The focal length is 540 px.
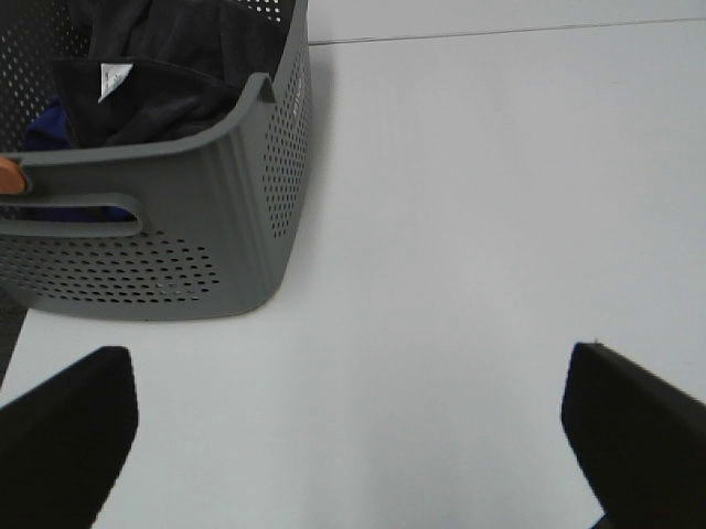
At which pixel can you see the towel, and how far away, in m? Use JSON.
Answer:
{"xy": [166, 67], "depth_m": 0.452}

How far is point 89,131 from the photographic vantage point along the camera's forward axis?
46.9 cm

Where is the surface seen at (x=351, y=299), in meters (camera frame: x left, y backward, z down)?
(-0.001, -0.454, 0.049)

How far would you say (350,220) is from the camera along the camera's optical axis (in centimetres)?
50.9

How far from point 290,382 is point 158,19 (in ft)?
1.159

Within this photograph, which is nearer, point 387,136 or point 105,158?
point 105,158

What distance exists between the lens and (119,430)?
112 mm

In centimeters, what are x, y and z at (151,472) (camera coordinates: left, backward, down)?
(13.7, -37.7, 15.9)

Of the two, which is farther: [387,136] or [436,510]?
[387,136]

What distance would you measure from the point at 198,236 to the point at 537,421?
265mm

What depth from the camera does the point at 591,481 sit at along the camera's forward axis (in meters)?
0.112

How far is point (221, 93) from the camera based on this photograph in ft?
1.530

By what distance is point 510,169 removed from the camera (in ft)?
1.766

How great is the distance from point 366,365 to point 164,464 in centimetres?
15.7

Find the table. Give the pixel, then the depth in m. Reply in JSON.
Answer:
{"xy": [496, 200], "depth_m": 0.513}

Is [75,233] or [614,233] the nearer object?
[75,233]

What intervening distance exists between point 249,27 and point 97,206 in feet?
0.961

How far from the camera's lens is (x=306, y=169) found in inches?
20.55

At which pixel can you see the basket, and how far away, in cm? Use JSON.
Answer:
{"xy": [199, 220], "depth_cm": 34.7}

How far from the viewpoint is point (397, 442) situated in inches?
14.90
